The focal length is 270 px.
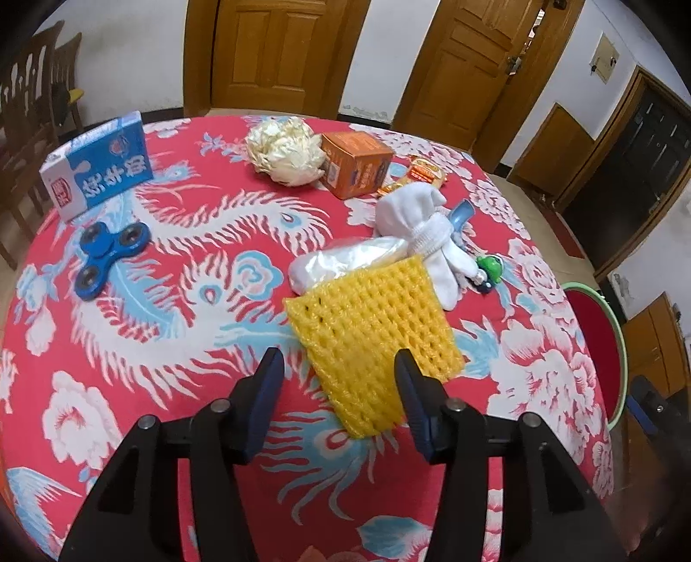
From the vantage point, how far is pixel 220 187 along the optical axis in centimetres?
19.6

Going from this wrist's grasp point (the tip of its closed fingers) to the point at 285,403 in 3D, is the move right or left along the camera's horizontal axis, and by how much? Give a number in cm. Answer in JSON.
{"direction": "left", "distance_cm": 2.8}

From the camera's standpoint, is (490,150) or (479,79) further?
(490,150)

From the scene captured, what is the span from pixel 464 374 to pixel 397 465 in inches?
2.86

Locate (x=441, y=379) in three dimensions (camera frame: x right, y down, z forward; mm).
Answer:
(55, 52, 134)

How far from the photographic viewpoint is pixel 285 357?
136mm

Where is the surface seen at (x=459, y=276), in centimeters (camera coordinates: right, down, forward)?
(9.4, -0.8, 19.9)

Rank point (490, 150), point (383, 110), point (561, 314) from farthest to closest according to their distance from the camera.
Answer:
point (490, 150), point (383, 110), point (561, 314)

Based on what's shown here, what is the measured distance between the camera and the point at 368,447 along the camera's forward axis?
0.389 feet

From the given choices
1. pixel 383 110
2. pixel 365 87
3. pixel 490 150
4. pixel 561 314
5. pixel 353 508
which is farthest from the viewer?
pixel 490 150

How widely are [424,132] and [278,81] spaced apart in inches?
45.15

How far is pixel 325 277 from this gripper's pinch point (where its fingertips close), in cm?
4.0

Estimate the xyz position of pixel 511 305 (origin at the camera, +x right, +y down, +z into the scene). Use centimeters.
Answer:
(14.7, 1.6, 19.7)

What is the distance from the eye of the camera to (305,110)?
1494 mm

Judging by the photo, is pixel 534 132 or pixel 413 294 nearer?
pixel 413 294

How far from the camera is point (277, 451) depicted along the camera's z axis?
10.8cm

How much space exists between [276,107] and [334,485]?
1.940m

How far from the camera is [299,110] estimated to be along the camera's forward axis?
4.904 feet

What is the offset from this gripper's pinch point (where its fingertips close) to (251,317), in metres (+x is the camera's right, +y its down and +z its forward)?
(-0.051, -0.017, 0.013)

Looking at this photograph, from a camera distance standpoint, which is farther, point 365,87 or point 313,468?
point 365,87

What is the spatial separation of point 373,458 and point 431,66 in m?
2.023

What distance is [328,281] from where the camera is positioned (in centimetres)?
12.6

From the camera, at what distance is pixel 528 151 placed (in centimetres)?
155.6

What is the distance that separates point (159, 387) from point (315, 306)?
9.6cm

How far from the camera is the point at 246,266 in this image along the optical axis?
16.1cm

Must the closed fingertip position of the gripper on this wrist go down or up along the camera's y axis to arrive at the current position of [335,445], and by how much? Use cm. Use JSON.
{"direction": "down", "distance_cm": 4.5}

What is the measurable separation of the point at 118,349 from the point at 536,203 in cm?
260.4
